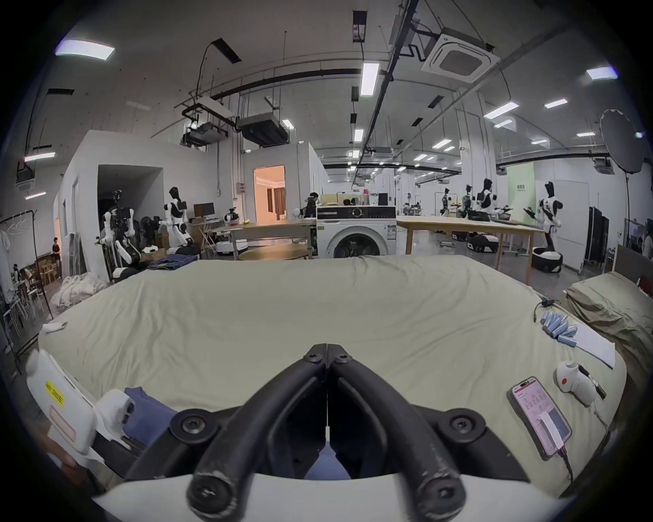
[request] I'm trying to tell which is farther from the camera, point (186, 180) or point (304, 134).
[reply] point (304, 134)
[request] I'm trying to tell which is farther from the camera, point (385, 349) or point (391, 169).
[reply] point (391, 169)
[request] I'm trying to tell which is farther from the camera, point (481, 194) or point (250, 305).
[reply] point (481, 194)
[request] Please estimate how far point (250, 305) lies from point (186, 180). [feet] Roughly is fine. Just the number.
[reply] 19
[request] How far is it from point (481, 194) over to point (304, 134) (feet)? Roughly is fine. Just the number.
[reply] 24
[request] Estimate depth: point (472, 230). [feet] Roughly is fine. Just the number.
[reply] 4
[request] What is the direct line distance between point (472, 230) and point (385, 349) (feet)? Roughly is fine. Just the number.
[reply] 5
